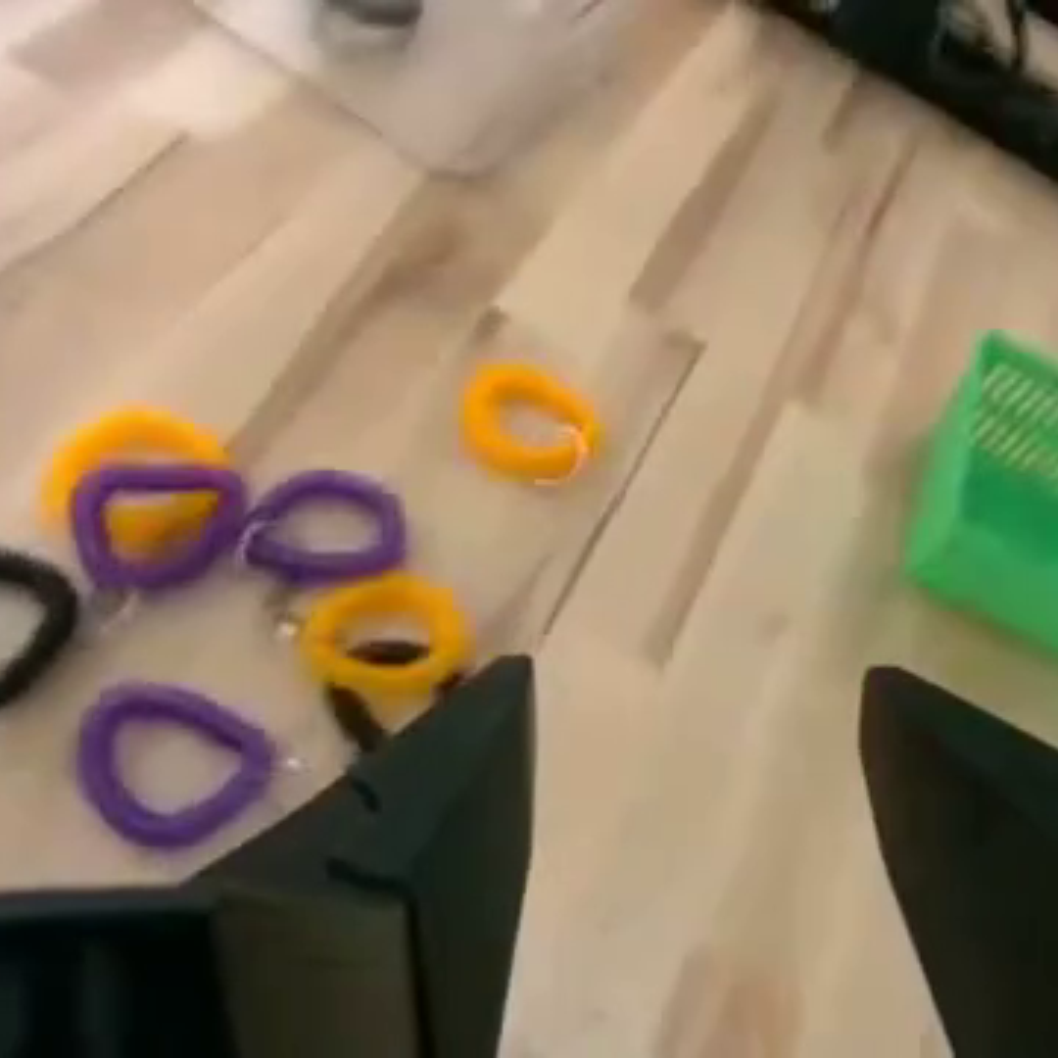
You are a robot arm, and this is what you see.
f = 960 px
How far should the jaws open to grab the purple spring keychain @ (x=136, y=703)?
2.0 in
